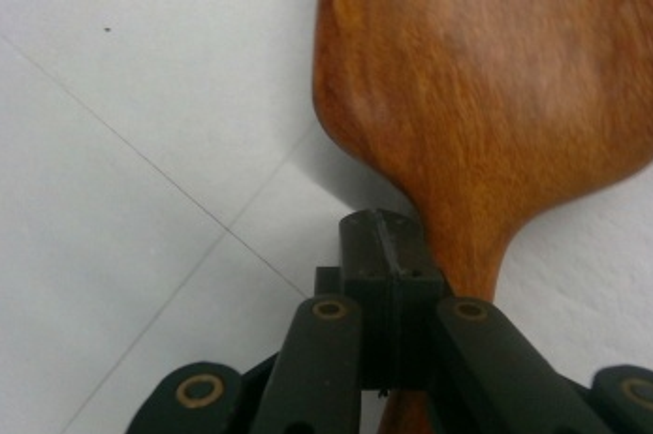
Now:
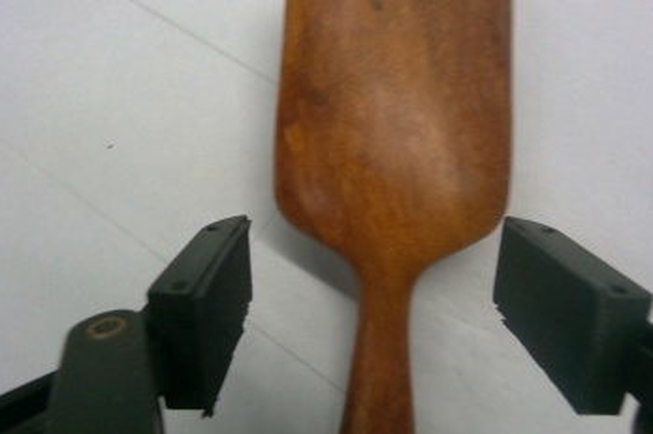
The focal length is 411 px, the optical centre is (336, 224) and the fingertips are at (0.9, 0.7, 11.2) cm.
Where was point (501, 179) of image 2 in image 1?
out of view
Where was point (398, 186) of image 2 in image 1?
[505, 89]
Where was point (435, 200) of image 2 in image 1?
[565, 114]
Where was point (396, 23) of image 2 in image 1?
out of view
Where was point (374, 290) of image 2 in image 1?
[449, 246]
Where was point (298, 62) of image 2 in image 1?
out of view
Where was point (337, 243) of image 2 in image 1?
[401, 172]
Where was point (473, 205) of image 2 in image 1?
[623, 127]
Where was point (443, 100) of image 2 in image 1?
out of view
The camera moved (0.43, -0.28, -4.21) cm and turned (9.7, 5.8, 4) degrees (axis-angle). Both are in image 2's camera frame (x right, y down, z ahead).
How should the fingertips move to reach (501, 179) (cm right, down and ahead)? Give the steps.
In image 1: out of view, so can't triangulate
Depth ≈ 13.1 cm
Right of the camera = (x - centre x) * depth / focal length = (501 - 336) * 13.1 / 411 = 5.3 cm
Down from the camera = (y - centre y) * depth / focal length = (179 - 224) * 13.1 / 411 = -1.4 cm
Offset = (right, down, depth) - fingertips = (5.3, -1.4, 13.1) - (0.9, 0.7, 11.2) = (4.4, -2.1, 1.9) cm
Would the fingertips close on that exact spot? no
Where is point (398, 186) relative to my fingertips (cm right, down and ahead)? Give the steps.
In image 1: (505, 89)
Lens distortion: small
With the camera's turn undone = (505, 89) rotated by (-9.7, -5.8, -4) degrees = (446, 157)
Disparity in x = 446 - 398 = 48 px
Pixels from centre = 446 - 336 = 110 px
Depth = (focal length * move right - pixels from centre * move ahead) / disparity = (411 * 0.43 - 110 * (-4.21)) / 48 = (176.73 - (-463.1)) / 48 = 639.83 / 48 = 13.3 cm
Right of the camera = (x - centre x) * depth / focal length = (398 - 336) * 13.3 / 411 = 2.0 cm
Down from the camera = (y - centre y) * depth / focal length = (186 - 224) * 13.3 / 411 = -1.2 cm
Offset = (right, down, depth) - fingertips = (2.0, -1.2, 13.3) - (0.9, 0.7, 11.2) = (1.1, -1.9, 2.1) cm
Would the fingertips close on that exact spot? no
